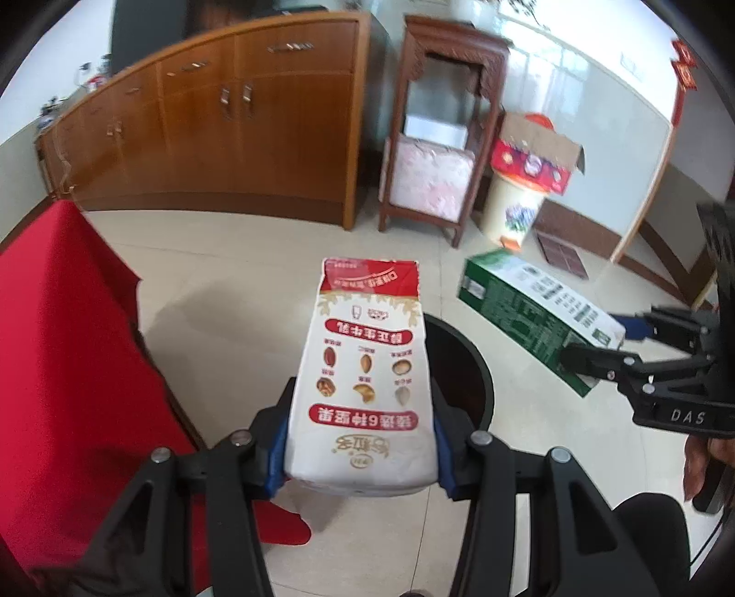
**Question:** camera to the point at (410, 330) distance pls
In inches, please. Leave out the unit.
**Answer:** 4.5

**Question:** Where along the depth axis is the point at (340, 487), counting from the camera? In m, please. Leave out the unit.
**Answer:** 0.076

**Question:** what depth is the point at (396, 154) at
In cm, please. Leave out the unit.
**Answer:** 79.7

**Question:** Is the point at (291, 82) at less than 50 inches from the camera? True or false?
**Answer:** True

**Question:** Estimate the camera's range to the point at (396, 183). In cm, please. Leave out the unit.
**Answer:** 88.0

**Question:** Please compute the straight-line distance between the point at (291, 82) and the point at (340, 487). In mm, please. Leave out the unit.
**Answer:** 942

